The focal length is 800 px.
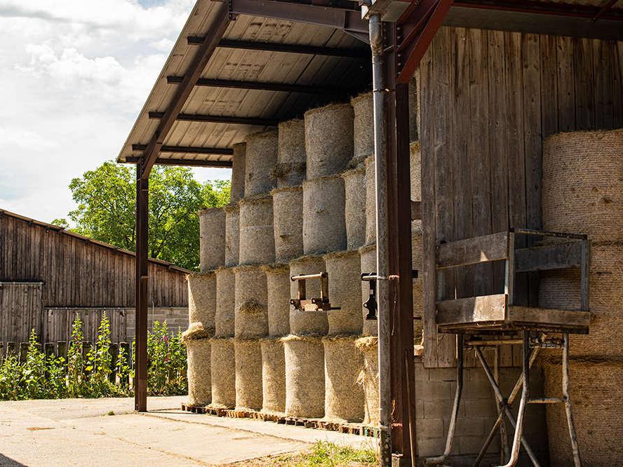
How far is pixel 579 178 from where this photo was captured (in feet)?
24.3

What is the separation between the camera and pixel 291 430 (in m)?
9.44

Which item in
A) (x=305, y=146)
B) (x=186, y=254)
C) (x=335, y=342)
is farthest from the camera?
(x=186, y=254)

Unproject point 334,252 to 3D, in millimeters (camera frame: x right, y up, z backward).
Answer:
(274, -232, -9622)

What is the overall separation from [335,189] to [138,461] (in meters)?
4.21

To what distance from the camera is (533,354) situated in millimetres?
6920

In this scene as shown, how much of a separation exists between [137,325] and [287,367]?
3.93 metres

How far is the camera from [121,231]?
149ft

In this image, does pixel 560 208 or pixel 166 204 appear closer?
pixel 560 208

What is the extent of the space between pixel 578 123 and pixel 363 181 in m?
2.51

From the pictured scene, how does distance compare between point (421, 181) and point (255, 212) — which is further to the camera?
point (255, 212)

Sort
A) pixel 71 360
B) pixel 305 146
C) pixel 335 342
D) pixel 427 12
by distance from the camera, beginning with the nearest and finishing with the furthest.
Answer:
pixel 427 12 < pixel 335 342 < pixel 305 146 < pixel 71 360

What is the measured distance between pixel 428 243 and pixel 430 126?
114 centimetres

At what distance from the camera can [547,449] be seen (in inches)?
305

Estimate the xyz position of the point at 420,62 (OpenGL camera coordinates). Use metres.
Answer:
(1.04, 1.63, -7.63)

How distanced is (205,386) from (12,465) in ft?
17.2

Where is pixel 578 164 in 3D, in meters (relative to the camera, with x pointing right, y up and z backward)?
(2.46, 0.64, -7.43)

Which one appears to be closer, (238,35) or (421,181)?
(421,181)

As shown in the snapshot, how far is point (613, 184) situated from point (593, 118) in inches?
43.7

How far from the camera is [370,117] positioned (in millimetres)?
9558

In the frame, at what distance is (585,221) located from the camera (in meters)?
7.35

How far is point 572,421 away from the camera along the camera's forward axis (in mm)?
6740

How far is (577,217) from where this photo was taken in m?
7.38
